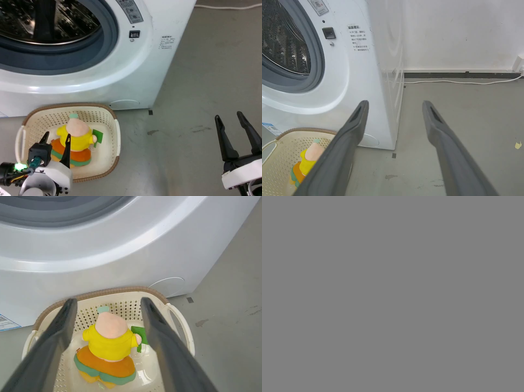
From where this photo was taken, how far away is the surface at (21,284)?

28 centimeters

Under 90 centimeters from the camera, the perforated cream basket at (117,290)? Answer yes or no.

Yes

Tell me the distance between the camera and the surface at (35,307).

35 centimeters

Identify whichever of the surface at (125,295) and the surface at (196,241) lies farther from the camera.

The surface at (125,295)

